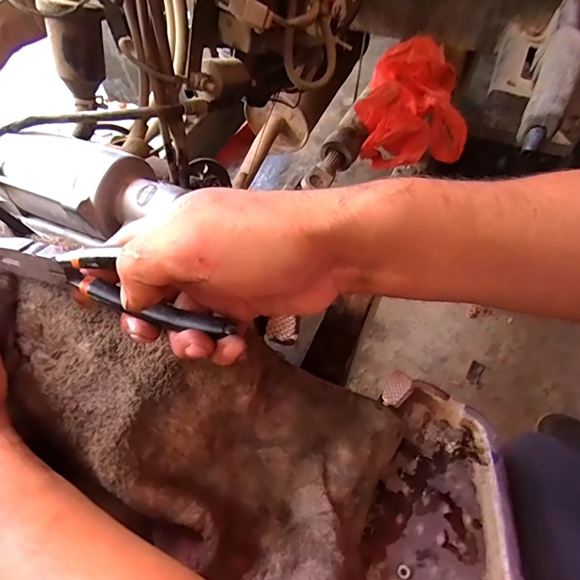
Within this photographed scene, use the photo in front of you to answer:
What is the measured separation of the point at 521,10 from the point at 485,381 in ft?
1.999

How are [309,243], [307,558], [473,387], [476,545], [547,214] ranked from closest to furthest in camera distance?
[309,243] → [547,214] → [307,558] → [476,545] → [473,387]

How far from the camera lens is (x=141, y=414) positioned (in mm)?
274

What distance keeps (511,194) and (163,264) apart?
0.174m

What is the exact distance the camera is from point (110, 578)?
0.204 meters

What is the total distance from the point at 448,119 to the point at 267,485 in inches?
19.57

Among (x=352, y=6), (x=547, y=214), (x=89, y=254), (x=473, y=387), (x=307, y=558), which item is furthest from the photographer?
(x=473, y=387)

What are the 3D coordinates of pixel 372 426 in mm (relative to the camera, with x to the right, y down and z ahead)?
(79, 131, 398)

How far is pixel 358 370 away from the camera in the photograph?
0.827 m

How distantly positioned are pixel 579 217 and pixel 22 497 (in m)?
0.322

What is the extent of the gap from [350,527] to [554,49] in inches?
17.64

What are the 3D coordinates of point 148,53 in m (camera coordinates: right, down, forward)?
(-0.110, -0.185, 0.327)

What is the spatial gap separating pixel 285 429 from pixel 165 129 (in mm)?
299

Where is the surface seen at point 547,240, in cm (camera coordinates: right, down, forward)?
(13.6, -2.6, 21.4)

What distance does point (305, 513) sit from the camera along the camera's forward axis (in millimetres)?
348

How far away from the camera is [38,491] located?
0.225m

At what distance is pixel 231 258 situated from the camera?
7.04 inches

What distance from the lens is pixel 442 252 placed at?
0.214m

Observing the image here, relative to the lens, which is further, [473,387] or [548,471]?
[473,387]

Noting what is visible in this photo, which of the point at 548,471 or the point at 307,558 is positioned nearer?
the point at 307,558

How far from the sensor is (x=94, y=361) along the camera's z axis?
0.280 m

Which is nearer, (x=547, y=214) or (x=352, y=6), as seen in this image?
(x=547, y=214)

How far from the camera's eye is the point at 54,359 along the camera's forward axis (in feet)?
0.924
